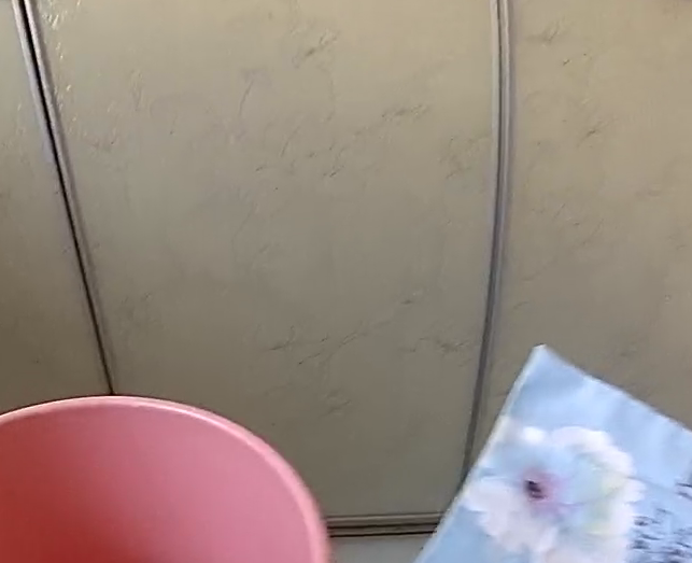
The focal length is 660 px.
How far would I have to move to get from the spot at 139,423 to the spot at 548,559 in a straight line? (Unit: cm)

approx. 19.8 cm

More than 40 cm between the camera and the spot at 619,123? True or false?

true

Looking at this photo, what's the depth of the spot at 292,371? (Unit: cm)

approx. 67.5 cm

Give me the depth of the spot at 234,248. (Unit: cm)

approx. 60.9 cm

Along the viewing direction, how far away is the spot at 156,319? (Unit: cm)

approx. 63.1 cm

